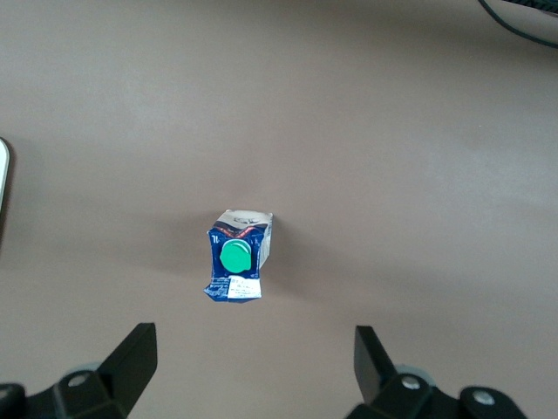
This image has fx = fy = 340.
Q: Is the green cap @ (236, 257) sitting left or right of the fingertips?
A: left
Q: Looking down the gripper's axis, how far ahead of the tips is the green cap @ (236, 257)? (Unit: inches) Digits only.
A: 6.8
